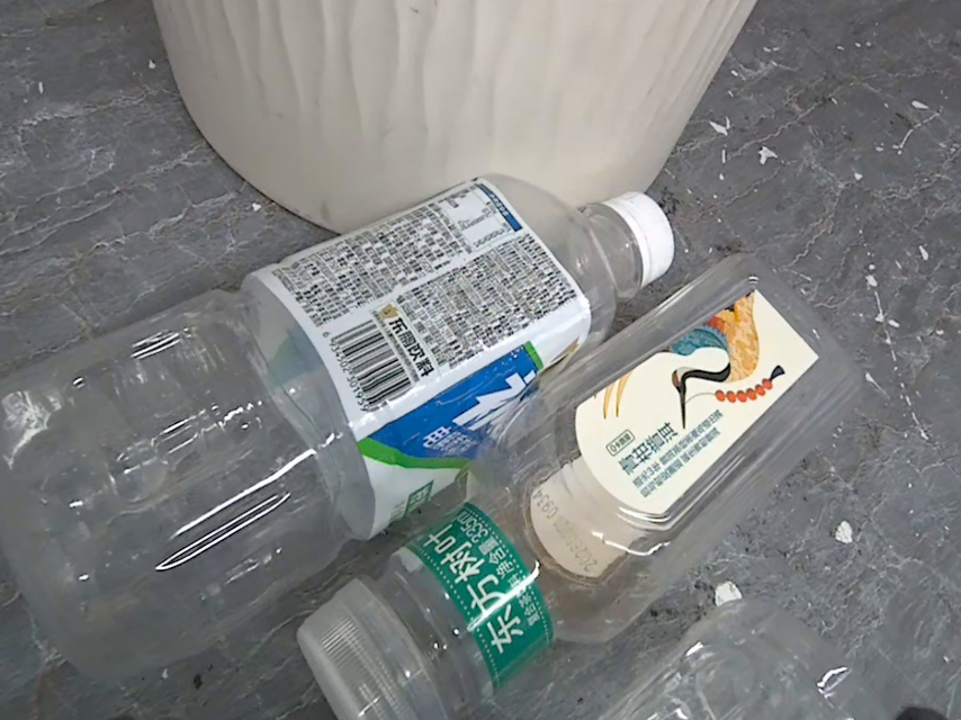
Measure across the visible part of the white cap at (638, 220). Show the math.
Physical size ≈ 2.8 cm
Endpoints: (625, 192), (664, 272)
Size in pixels = √((664 - 625)² + (272 - 192)²) = 89 px
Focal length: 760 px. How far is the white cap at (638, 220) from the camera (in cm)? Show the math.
Distance from the camera = focal length × physical size / size in pixels = 760 × 2.8 / 89 = 23.9 cm
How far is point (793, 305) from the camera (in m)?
0.224
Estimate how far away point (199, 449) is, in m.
0.163
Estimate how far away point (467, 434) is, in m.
0.194
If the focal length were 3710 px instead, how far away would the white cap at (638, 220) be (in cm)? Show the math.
Distance from the camera = focal length × physical size / size in pixels = 3710 × 2.8 / 89 = 116.7 cm
